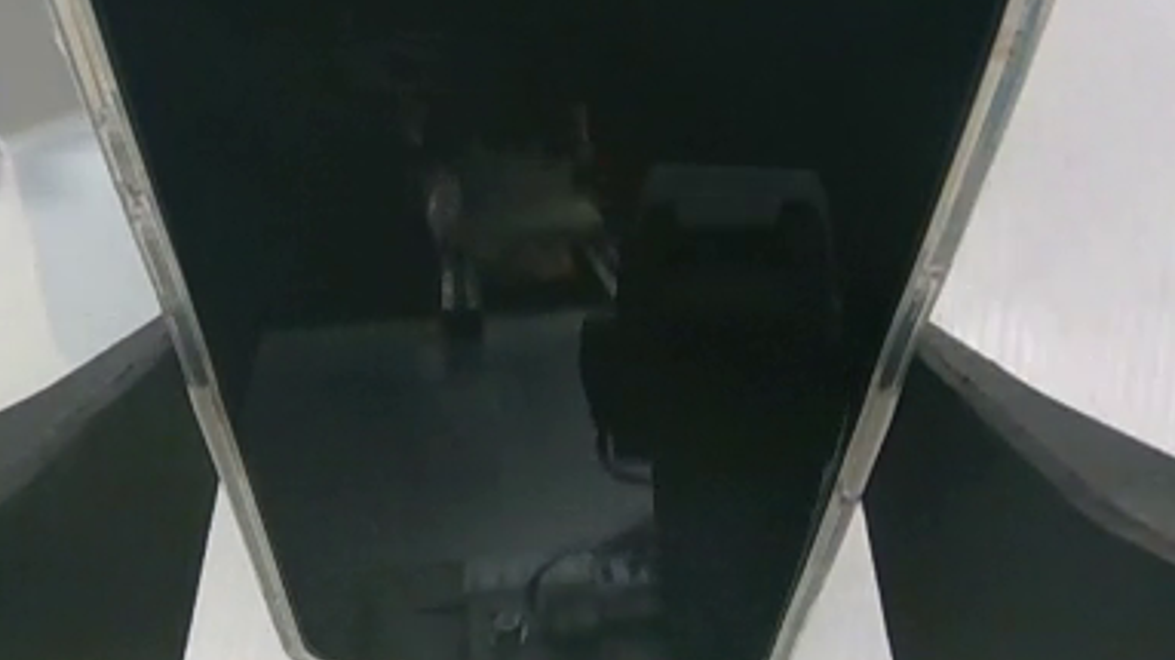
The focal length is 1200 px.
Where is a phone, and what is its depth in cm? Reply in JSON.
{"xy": [553, 90], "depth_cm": 8.9}
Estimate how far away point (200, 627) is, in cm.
31.3
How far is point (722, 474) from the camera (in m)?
0.127
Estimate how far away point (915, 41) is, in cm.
8.4
